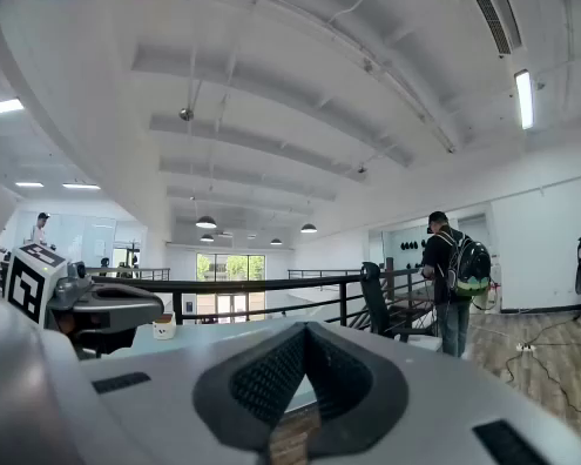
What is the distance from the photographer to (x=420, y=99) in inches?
76.50

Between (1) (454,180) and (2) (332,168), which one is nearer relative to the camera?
(1) (454,180)

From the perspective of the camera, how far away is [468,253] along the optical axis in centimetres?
93.3

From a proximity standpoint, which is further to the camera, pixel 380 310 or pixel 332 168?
pixel 332 168

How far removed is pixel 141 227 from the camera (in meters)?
4.208

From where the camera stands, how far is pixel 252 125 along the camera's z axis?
3.152 metres

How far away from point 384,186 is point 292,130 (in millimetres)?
3073

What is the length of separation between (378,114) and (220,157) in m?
3.686

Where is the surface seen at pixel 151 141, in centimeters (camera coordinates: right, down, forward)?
(-311.2, -200.0, 319.7)

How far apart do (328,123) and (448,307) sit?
313.2 cm

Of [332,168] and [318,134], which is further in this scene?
[332,168]

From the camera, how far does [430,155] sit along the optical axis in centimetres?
341.2

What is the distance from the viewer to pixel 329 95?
2.304 m

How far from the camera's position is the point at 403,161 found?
375.5 centimetres

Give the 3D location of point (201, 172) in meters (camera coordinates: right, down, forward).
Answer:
(-2.401, -1.605, 4.403)

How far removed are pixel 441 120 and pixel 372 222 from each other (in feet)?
10.768

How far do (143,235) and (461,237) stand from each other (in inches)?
255.45

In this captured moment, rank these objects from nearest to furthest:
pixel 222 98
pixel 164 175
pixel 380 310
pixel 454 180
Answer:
pixel 380 310, pixel 222 98, pixel 454 180, pixel 164 175

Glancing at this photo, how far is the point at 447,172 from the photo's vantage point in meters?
3.049

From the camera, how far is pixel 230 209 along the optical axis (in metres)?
6.501

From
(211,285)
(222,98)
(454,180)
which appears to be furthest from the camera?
(454,180)

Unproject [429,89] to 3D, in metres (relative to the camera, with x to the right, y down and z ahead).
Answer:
(2.018, -2.163, 1.754)

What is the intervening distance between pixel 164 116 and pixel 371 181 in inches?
214.87
